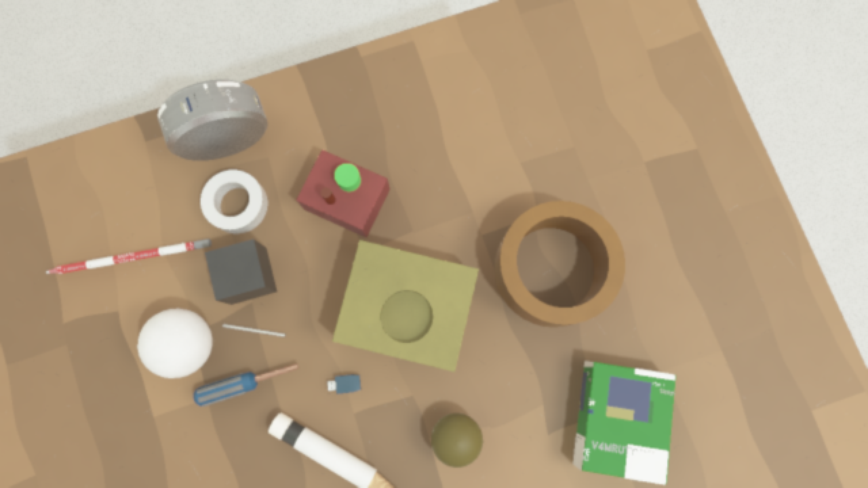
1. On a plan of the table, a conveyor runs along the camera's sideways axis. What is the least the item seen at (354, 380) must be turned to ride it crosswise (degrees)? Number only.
81
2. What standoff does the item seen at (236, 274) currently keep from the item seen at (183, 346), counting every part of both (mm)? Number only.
21
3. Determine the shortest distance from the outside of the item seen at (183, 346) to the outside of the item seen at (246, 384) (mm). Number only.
15
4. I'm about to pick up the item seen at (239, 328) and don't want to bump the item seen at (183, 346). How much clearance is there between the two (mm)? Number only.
13
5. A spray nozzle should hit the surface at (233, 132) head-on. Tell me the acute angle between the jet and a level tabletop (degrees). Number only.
0
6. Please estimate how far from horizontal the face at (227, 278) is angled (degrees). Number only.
0
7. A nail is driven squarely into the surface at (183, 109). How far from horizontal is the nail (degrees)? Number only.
74
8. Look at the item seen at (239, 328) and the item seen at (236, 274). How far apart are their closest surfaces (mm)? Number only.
17
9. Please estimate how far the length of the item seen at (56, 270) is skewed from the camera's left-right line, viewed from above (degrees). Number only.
11
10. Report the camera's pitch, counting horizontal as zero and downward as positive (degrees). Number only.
80
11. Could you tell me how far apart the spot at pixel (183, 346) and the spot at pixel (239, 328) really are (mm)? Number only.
58
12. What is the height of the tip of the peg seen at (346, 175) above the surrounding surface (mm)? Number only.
15
